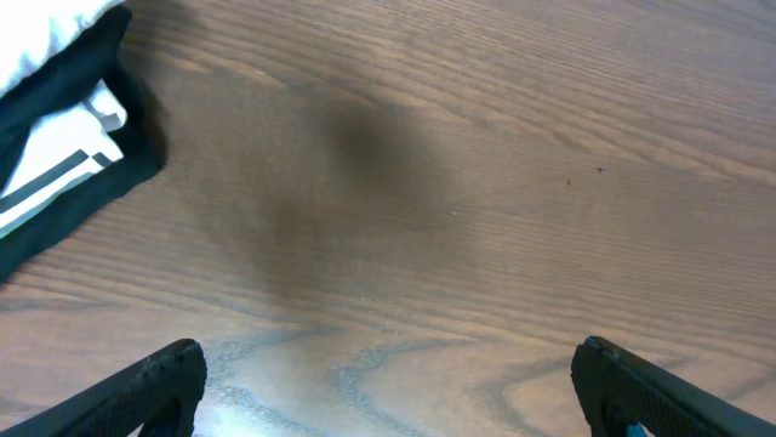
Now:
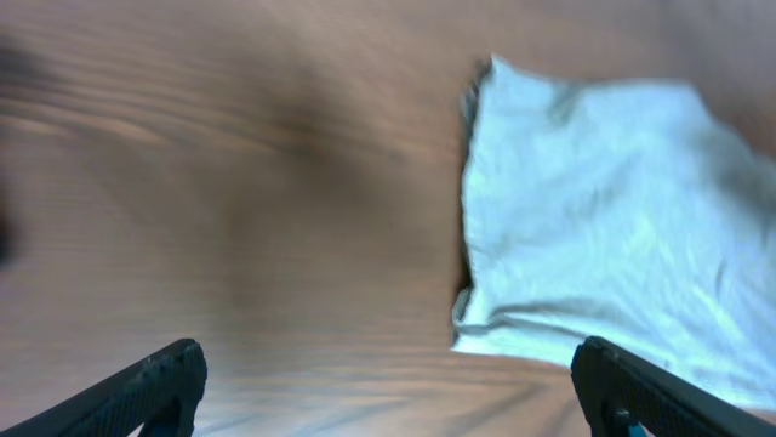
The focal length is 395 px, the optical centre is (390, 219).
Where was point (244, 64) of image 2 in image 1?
[355, 30]
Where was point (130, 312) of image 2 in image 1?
[247, 223]
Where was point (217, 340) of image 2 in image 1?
[314, 258]
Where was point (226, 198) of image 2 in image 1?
[331, 140]
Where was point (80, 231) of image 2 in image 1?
[215, 152]
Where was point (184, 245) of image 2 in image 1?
[294, 175]
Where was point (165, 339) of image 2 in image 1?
[272, 250]
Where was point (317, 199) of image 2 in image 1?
[407, 151]
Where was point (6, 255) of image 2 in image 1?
[161, 163]
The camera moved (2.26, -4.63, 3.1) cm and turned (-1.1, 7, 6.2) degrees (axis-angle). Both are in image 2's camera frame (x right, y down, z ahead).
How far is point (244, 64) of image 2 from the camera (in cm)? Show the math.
Same point in image 1: (355, 30)
Lens distortion: small
Without the rotation = (355, 30) rotated by (1.1, -7, -6.2) degrees = (284, 24)
Disparity in x = 284 - 244 = 40 px
Pixels from centre = 284 - 390 = -106 px
Depth = (focal length * move right - pixels from centre * move ahead) / disparity = (395 * 2.26 - (-106) * 3.1) / 40 = (892.7 - (-328.6)) / 40 = 1221.3 / 40 = 30.5 cm
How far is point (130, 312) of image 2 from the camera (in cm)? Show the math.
Same point in image 1: (247, 223)
Lens distortion: small
Without the rotation = (247, 223) rotated by (1.1, -7, -6.2) degrees = (191, 234)
Disparity in y = 234 - 312 = -78 px
Pixels from centre = 234 - 219 = 15 px
Depth = (focal length * move down - pixels from centre * move ahead) / disparity = (395 * (-4.63) - 15 * 3.1) / (-78) = (-1828.85 - 46.5) / (-78) = -1875.35 / (-78) = 24.0 cm
